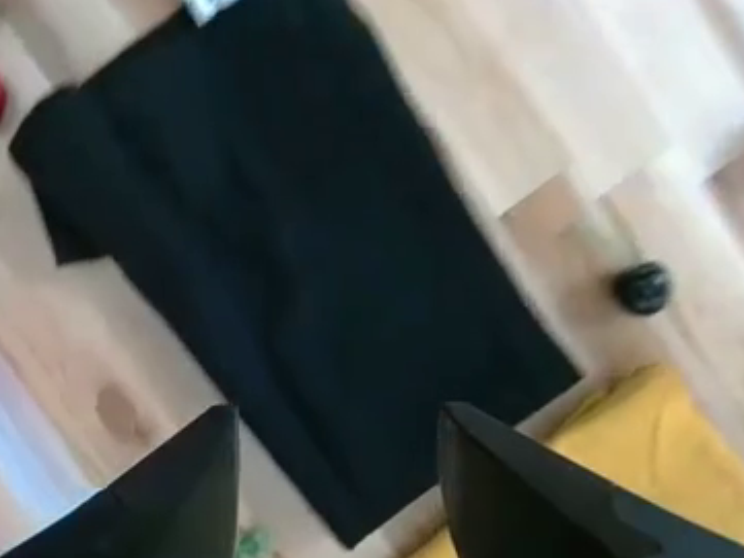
Operator: Along the approach direction, how far must the gripper still advance to reach the black cloth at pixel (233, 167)? [m] A rough figure will do. Format: JSON
Robot: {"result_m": 0.20}
Operator: Relative to the gripper, how far over to the left or right is the black cloth? [m] A rough figure will do. Format: JSON Use signs: + is right.
Robot: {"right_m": -0.03}
